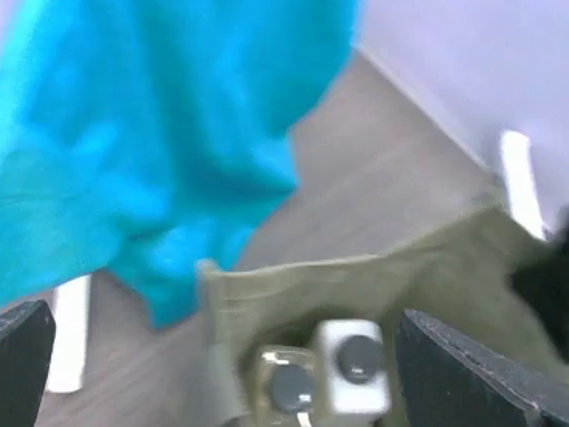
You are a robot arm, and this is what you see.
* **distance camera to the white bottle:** 0.452 meters
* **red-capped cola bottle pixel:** not in the image
